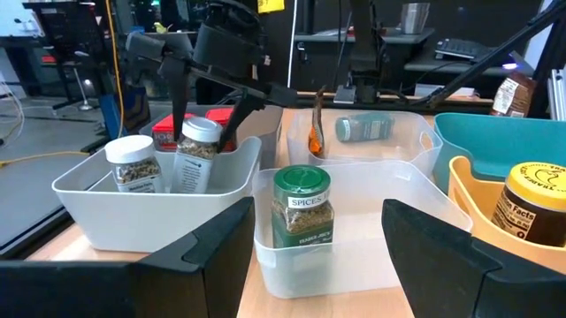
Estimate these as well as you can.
<question>Is the green-lidded jar at 302,208 small enough across to fit a 79 millimetres opening?</question>
<answer>yes</answer>
<question>So how long's the green-lidded jar at 302,208? Give it in mm. Reply in plain English.</question>
<answer>The physical length of the green-lidded jar at 302,208 comes to roughly 64 millimetres.</answer>
<question>the depth at the green lid at 302,179? Give it in mm. Reply in plain English.</question>
<answer>The green lid at 302,179 is at a depth of 222 millimetres.</answer>
<question>how far the green lid at 302,179 from the white tray at 133,222
Give it in mm. Reply in plain English.</question>
<answer>From the green lid at 302,179 to the white tray at 133,222 it is 176 millimetres.</answer>
